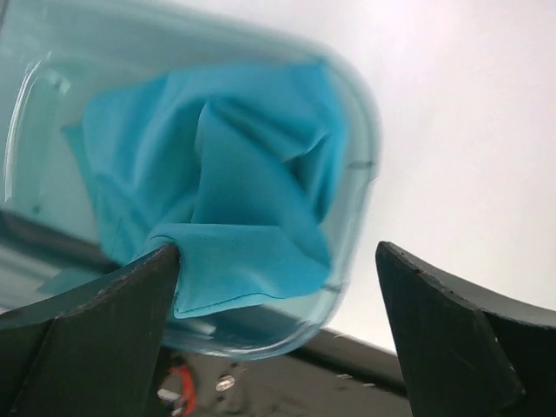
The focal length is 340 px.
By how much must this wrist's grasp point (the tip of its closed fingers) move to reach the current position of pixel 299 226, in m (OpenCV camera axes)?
(0.016, -0.006, 0.108)

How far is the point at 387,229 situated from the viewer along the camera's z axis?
36.0 centimetres

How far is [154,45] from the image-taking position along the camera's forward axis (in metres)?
0.340

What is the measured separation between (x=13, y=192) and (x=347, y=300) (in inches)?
14.57

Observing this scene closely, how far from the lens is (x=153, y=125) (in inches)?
10.62

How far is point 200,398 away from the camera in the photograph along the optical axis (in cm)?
35.7

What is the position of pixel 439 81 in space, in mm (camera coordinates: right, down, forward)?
(163, -134, 347)

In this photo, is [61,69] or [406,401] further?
[406,401]

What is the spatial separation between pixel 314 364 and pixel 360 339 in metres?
0.058

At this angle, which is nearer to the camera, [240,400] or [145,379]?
[145,379]

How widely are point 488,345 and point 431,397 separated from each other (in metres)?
0.038

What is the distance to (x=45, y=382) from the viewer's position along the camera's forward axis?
6.7cm

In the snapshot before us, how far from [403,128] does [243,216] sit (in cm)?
20.6

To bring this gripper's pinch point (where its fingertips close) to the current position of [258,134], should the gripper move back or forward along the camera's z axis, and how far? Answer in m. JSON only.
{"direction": "forward", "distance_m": 0.098}

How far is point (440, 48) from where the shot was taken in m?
0.344

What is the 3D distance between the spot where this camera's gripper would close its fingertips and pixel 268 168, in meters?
0.109

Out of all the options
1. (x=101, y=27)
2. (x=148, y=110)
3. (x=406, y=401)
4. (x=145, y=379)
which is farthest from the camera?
(x=406, y=401)

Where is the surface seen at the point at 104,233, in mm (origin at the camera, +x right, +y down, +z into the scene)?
(-178, 22, 340)

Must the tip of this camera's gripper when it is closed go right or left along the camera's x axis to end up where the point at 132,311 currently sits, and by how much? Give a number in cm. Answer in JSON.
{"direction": "left", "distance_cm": 4.4}

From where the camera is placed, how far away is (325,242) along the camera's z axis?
0.273 m

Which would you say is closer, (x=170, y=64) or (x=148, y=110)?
(x=148, y=110)

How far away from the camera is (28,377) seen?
0.062m

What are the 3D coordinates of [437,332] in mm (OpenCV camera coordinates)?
(44, 34, 94)

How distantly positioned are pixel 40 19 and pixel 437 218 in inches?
17.92

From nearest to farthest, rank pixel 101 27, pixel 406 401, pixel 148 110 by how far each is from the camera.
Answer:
1. pixel 148 110
2. pixel 101 27
3. pixel 406 401

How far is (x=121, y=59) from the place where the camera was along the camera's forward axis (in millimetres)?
339

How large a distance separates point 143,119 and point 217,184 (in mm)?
92
